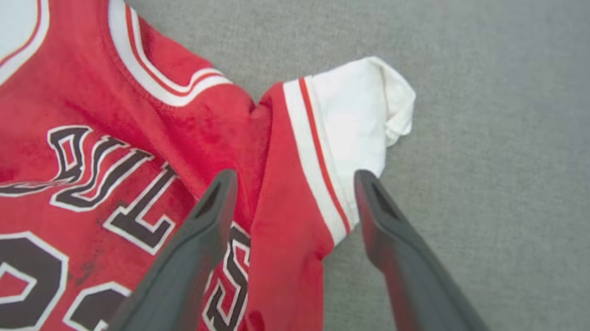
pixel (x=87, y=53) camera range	17.9 cm.
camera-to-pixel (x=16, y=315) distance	12.1 cm.
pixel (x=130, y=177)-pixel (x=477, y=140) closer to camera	Pixel (x=130, y=177).
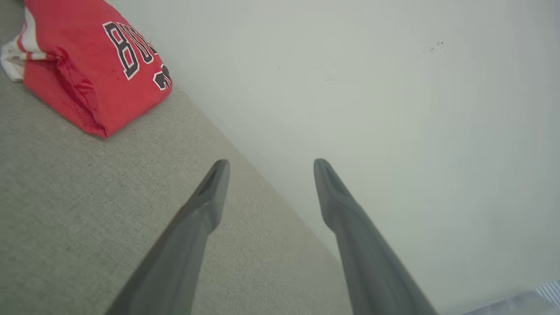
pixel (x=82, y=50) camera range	20.6 cm.
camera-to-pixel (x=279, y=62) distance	55.9 cm.
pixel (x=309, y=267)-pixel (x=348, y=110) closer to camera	Pixel (x=309, y=267).
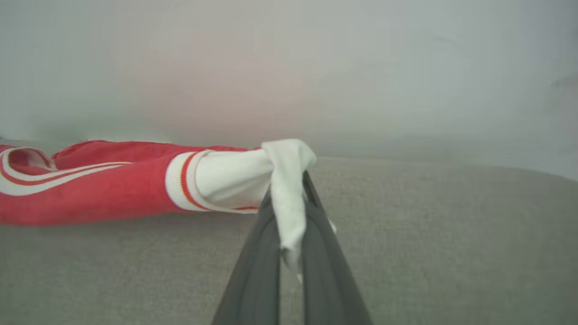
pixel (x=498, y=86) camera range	30.5 cm.
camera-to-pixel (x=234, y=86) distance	35.4 cm.
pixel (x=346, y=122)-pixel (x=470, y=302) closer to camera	Pixel (x=470, y=302).
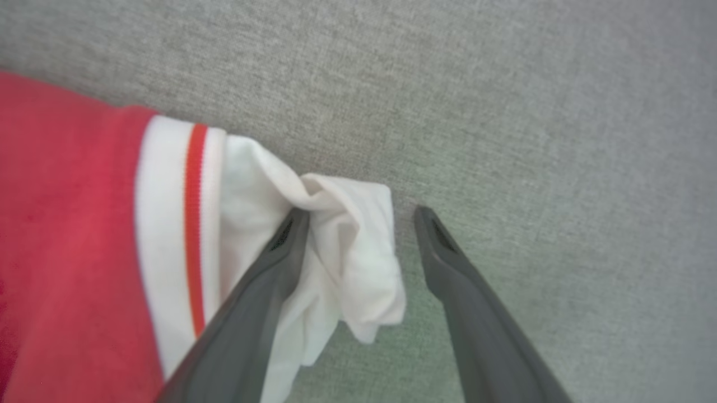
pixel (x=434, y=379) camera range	11.3 cm.
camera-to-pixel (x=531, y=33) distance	10.1 cm.
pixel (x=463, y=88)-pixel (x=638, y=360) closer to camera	Pixel (x=463, y=88).
